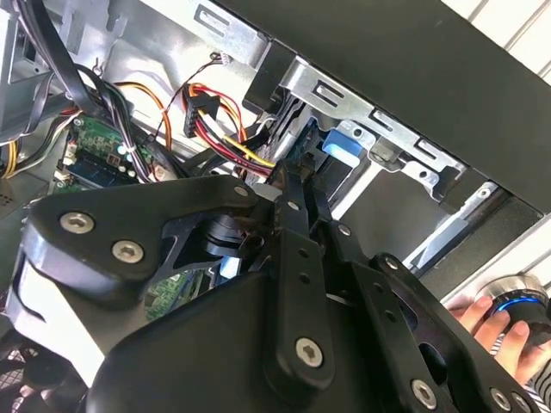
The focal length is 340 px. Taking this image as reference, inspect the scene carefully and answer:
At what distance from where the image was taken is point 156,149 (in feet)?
0.834

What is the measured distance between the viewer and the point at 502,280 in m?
0.381

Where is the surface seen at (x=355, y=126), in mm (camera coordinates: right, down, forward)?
(33, -32, 140)

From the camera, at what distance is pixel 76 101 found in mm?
185

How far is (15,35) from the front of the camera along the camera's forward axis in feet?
0.437

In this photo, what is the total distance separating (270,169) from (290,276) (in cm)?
8.8

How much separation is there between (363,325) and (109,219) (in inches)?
2.50

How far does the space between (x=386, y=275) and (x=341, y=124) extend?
64 millimetres

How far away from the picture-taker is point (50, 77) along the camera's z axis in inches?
8.18

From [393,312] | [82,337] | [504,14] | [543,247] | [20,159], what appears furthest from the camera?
[543,247]

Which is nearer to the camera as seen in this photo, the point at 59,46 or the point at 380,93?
the point at 380,93

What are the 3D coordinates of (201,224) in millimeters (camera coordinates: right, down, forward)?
(-22, 6, 105)

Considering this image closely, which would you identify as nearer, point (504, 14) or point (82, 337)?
point (82, 337)

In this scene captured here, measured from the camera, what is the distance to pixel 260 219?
0.114 metres

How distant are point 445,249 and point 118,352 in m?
0.144

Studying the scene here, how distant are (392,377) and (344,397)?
0.010 meters

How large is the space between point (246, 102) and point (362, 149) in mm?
53

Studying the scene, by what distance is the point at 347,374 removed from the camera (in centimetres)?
7.0

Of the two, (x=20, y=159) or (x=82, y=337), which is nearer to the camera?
(x=82, y=337)

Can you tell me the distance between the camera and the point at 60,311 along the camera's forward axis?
0.066 m

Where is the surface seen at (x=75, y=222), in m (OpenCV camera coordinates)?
(-0.041, 0.004, 0.070)

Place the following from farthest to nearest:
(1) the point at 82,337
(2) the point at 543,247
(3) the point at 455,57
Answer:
(2) the point at 543,247 > (3) the point at 455,57 > (1) the point at 82,337

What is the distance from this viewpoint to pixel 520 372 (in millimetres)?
369
